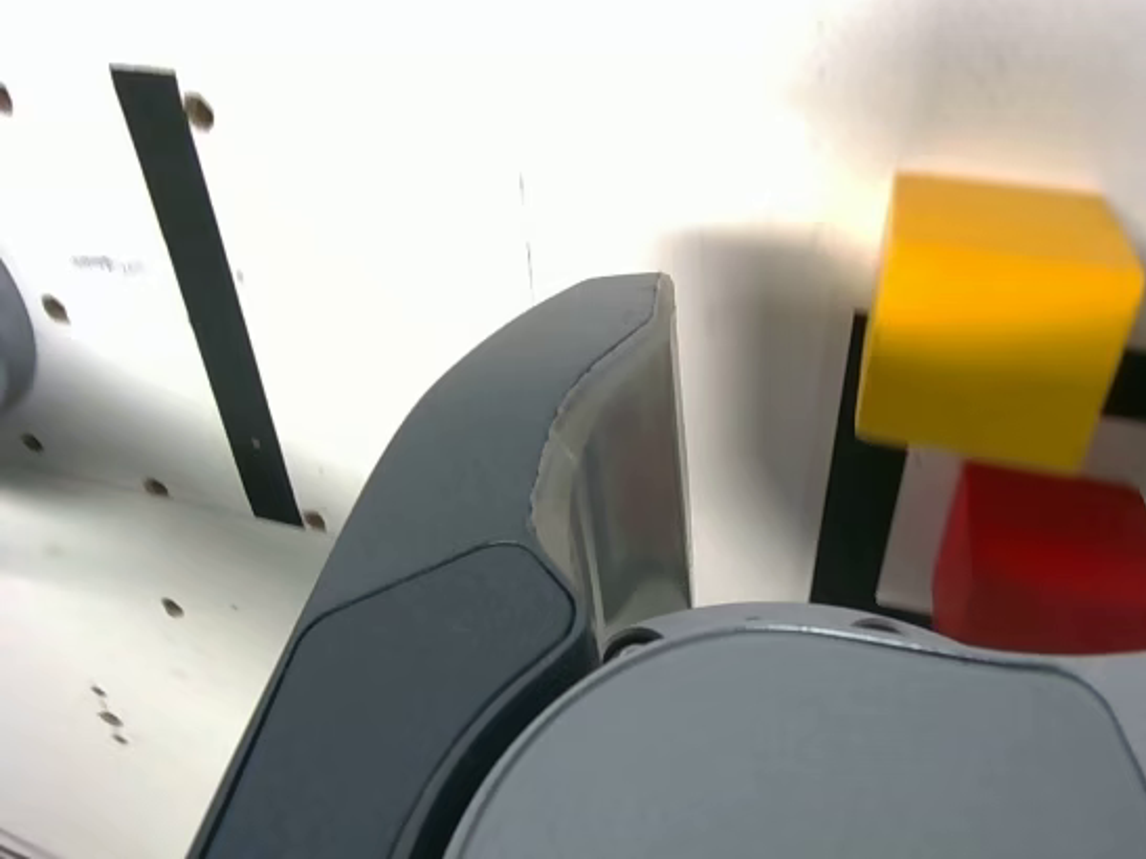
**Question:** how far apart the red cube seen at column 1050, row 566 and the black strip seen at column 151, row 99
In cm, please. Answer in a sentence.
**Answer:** The direct distance between the red cube seen at column 1050, row 566 and the black strip seen at column 151, row 99 works out to 24.1 cm.

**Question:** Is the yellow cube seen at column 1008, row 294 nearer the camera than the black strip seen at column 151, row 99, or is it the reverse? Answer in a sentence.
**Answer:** In this photo, of the yellow cube seen at column 1008, row 294 and the black strip seen at column 151, row 99, the one closer to the camera is the yellow cube.

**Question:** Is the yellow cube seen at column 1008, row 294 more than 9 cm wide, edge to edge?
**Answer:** Nope.

